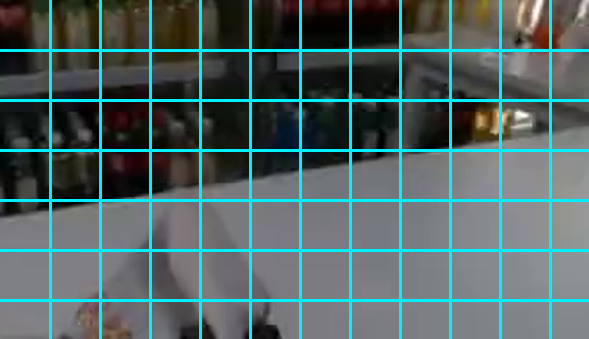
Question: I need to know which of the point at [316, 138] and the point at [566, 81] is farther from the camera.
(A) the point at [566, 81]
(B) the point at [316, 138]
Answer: B

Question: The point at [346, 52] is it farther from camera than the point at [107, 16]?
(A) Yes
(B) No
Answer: A

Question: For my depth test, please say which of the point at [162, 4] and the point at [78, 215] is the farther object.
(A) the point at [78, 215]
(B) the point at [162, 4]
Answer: B

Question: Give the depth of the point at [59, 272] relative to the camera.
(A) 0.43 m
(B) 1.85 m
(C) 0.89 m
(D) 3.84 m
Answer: A

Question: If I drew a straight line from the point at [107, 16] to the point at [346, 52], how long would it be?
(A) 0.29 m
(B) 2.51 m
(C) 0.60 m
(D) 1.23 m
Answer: C

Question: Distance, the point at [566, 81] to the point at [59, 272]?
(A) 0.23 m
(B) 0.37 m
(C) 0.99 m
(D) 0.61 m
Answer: C

